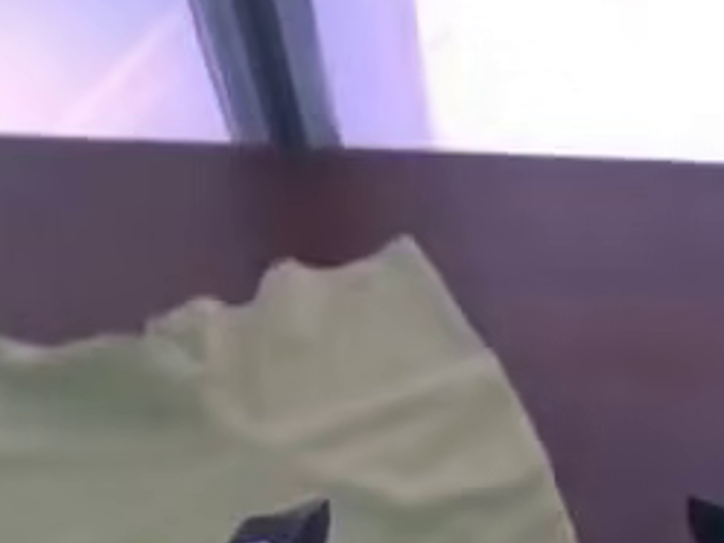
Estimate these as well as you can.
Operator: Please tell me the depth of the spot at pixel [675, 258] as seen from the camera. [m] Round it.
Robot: 0.51 metres.
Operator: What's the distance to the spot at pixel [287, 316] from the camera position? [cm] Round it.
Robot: 53 centimetres.
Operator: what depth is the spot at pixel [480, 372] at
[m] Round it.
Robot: 0.47 metres.
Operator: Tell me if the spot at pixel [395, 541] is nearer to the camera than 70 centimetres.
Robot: Yes.
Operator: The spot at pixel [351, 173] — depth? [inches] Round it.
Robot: 25 inches.
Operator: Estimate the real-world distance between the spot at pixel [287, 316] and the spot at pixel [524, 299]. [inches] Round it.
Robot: 5 inches.
